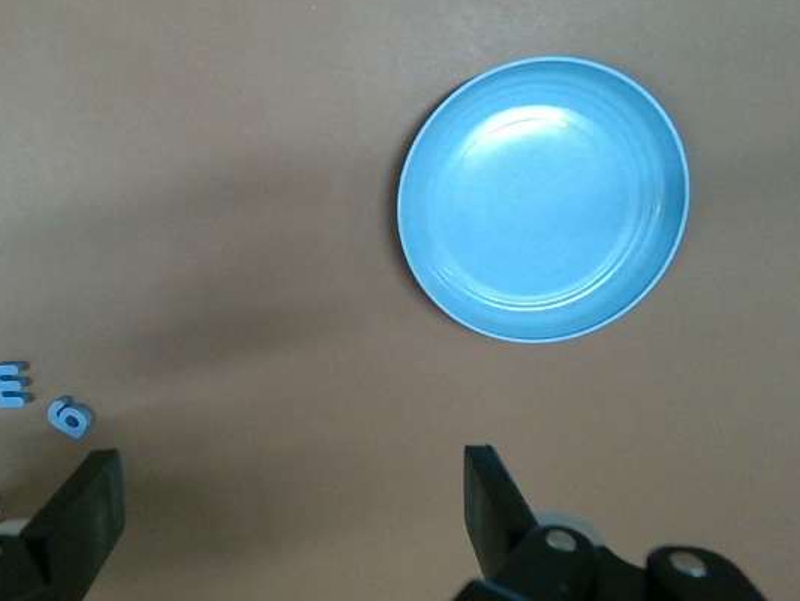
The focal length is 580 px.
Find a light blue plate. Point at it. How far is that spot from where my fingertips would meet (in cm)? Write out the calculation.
Where the fingertips would meet: pixel (294, 454), depth ≈ 16.4 cm
Light blue plate: pixel (544, 200), depth ≈ 41.4 cm
Forward = object depth - fingertip depth = 41.4 - 16.4 = 25.0 cm
Right of the fingertips ≈ 16.2 cm
Down from the fingertips ≈ -9.1 cm
Total distance = sqrt(forward^2 + right^2 + down^2) = sqrt(25.0^2 + 16.2^2 + (-9.1)^2) = 31.1 cm
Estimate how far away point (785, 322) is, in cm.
43.3
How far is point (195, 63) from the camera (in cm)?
40.7
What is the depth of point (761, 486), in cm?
46.4
